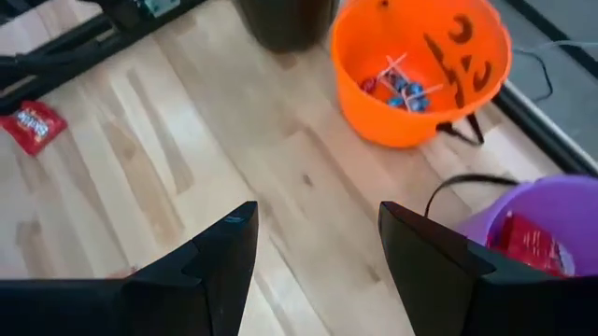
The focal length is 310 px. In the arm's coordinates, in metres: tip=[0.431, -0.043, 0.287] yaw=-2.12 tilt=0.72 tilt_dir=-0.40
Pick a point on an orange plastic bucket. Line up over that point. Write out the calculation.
Orange plastic bucket: pixel (449, 33)
Going straight down, the gripper lands at: (336, 258)
Offset right in the image ≈ 0.149 m
Offset up in the image ≈ 0.259 m
Image right, in the arm's axes = (cos(yaw), sin(yaw)) = (cos(-2.12), sin(-2.12)) = (-0.522, -0.853)
Image up, in the arm's axes = (-sin(yaw), cos(yaw)) = (0.853, -0.522)
Move = offset right · image right + offset up · image up = 0.149 · (-0.522, -0.853) + 0.259 · (0.853, -0.522) = (0.143, -0.262) m
Goal = tip + move = (0.431, -0.043) + (0.143, -0.262) = (0.574, -0.305) m
Distance to move = √(0.143² + (-0.262)²) = 0.298 m
Already lined up (within 0.02 m)? 0.298 ≥ 0.02, so no
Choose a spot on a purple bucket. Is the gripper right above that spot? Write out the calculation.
Purple bucket: pixel (555, 201)
Going straight down, the gripper lands at: (336, 258)
Offset right in the image ≈ 0.212 m
Offset up in the image ≈ 0.048 m
Image right, in the arm's axes = (cos(yaw), sin(yaw)) = (cos(-2.12), sin(-2.12)) = (-0.522, -0.853)
Image up, in the arm's axes = (-sin(yaw), cos(yaw)) = (0.853, -0.522)
Move = offset right · image right + offset up · image up = 0.212 · (-0.522, -0.853) + 0.048 · (0.853, -0.522) = (-0.070, -0.206) m
Goal = tip + move = (0.431, -0.043) + (-0.070, -0.206) = (0.361, -0.249) m
Distance to move = √((-0.070)² + (-0.206)²) = 0.218 m
Lined up (within 0.02 m)? 0.218 ≥ 0.02, so no
